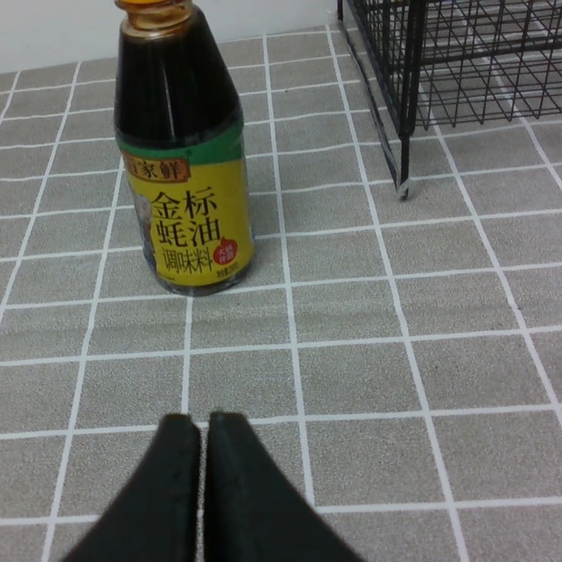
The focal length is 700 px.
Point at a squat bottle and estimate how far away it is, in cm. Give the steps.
Position in the image: (183, 155)
Opposite edges: (120, 151), (242, 140)
Apparent span = √((242 − 120)² + (151 − 140)²) = 122 px
Physical span ≈ 5.3 cm
Depth = focal length × physical span / apparent span = 700 × 5.3 / 122 = 30.4 cm
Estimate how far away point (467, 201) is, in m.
0.371
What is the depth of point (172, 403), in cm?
29.8
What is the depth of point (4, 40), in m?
0.544
